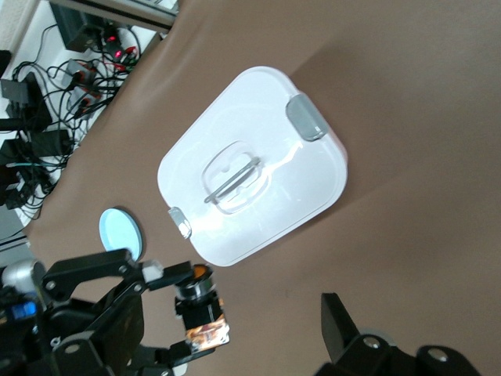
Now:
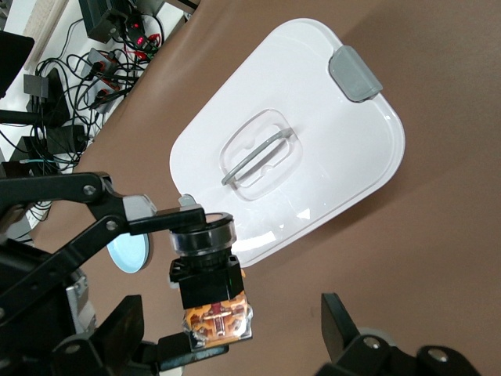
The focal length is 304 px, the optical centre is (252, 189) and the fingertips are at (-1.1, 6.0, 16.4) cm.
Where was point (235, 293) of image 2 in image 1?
[217, 317]
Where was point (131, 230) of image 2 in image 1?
[150, 287]
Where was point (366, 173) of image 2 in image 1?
[318, 196]
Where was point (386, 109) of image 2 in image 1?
[331, 146]
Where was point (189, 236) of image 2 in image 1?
[187, 288]
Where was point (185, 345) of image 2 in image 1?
[187, 350]
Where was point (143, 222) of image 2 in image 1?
[157, 282]
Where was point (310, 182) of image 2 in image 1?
[275, 201]
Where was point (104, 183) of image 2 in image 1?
[129, 260]
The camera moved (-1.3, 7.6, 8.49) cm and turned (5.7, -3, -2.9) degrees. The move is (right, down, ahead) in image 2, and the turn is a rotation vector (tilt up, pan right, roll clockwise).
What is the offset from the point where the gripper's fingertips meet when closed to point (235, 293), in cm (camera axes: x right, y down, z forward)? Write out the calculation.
Same point in image 1: (217, 317)
Lens distortion: small
Corrected for the turn = (217, 317) rotated by (-5.7, 3, 2.9) degrees = (224, 352)
Shift in y = 352 - 293 = 59 px
Pixels from centre = 352 - 189 = 163 px
Depth = (focal length × move down - pixels from centre × move ahead) / shift = (304 × 7.6 - 163 × 8.49) / 59 = (2310.4 - 1383.87) / 59 = 926.53 / 59 = 15.7 cm
Right of the camera = (x - centre x) × depth / focal length = (235 - 252) × 15.7 / 304 = -0.9 cm
Down from the camera = (y - centre y) × depth / focal length = (293 - 189) × 15.7 / 304 = 5.4 cm
Offset = (right, down, depth) - fingertips = (-0.9, 5.4, 15.7) - (-1.1, 6.0, 16.4) = (0.2, -0.6, -0.7) cm
Between the fingers? yes
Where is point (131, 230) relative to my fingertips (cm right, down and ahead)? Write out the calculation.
Same point in image 1: (150, 287)
Lens distortion: small
Corrected for the turn = (150, 287) rotated by (-5.7, 3, 2.9) degrees = (158, 315)
Shift in y = 315 - 230 = 85 px
Pixels from centre = 315 - 189 = 126 px
Depth = (focal length × move down - pixels from centre × move ahead) / shift = (304 × 7.6 - 126 × 8.49) / 85 = (2310.4 - 1069.74) / 85 = 1240.66 / 85 = 14.6 cm
Right of the camera = (x - centre x) × depth / focal length = (131 - 252) × 14.6 / 304 = -5.8 cm
Down from the camera = (y - centre y) × depth / focal length = (230 - 189) × 14.6 / 304 = 2.0 cm
Offset = (right, down, depth) - fingertips = (-5.8, 2.0, 14.6) - (-1.1, 6.0, 16.4) = (-4.7, -4.0, -1.8) cm
Between the fingers? no
